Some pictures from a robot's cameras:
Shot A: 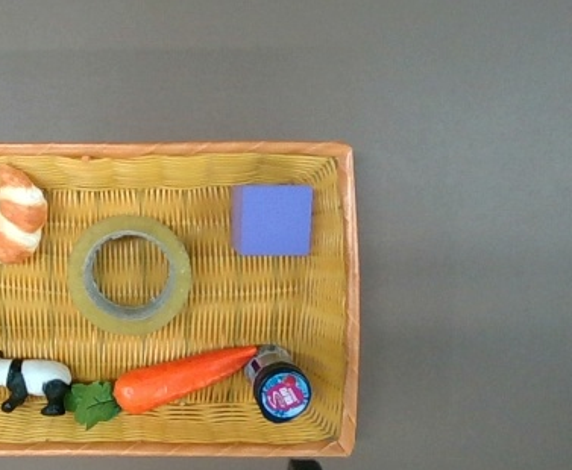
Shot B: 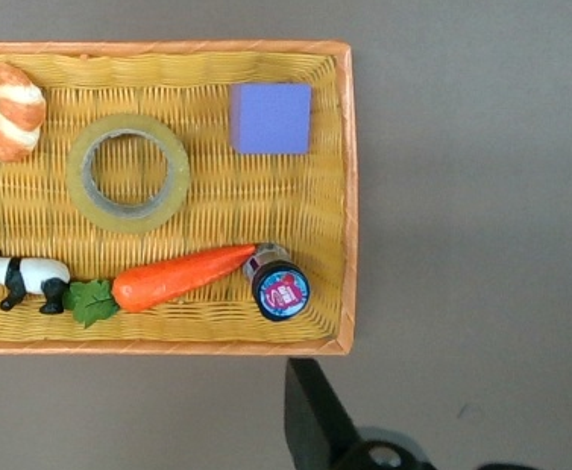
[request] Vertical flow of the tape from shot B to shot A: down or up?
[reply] down
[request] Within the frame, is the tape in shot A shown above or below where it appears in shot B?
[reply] below
